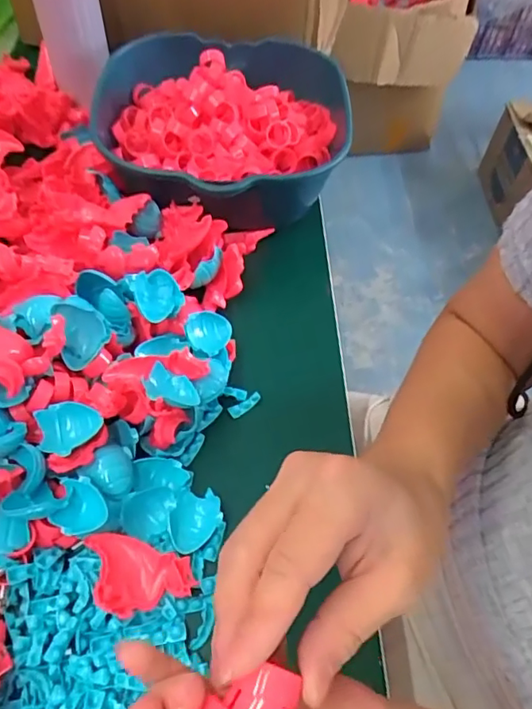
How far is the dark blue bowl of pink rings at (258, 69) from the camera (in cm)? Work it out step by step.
Opposite edges: (88, 127), (351, 127)
Physical span ≈ 27.7 cm
Apparent span = 351 - 88 = 263 px
Focal length ≈ 530 px
Distance = focal length * physical span / apparent span = 530 * 27.7 / 263 = 55.8 cm
